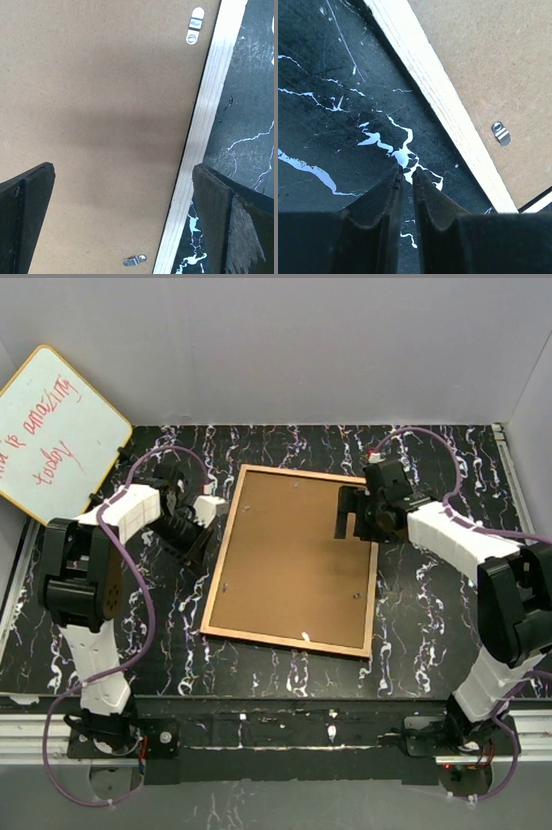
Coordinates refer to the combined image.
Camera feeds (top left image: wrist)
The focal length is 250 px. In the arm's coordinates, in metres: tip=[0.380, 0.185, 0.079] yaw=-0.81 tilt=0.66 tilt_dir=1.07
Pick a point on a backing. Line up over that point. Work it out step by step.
Backing: pixel (35, 85)
Going straight down, the gripper lands at: (141, 143)
Error right in the picture ~ -0.090 m
Error up in the picture ~ 0.046 m
Picture right, in the arm's axes = (cos(yaw), sin(yaw)) = (cos(-0.81), sin(-0.81)) = (0.689, -0.724)
Picture up, in the arm's axes = (-sin(yaw), cos(yaw)) = (0.724, 0.689)
Move = error right * picture right + error up * picture up = -0.090 * (0.689, -0.724) + 0.046 * (0.724, 0.689) = (-0.029, 0.097) m
Goal = tip + move = (0.380, 0.185) + (-0.029, 0.097) = (0.351, 0.282) m
Distance to move = sqrt((-0.029)**2 + 0.097**2) = 0.101 m
Lined up before moving (within 0.02 m)? 0.101 >= 0.02, so no
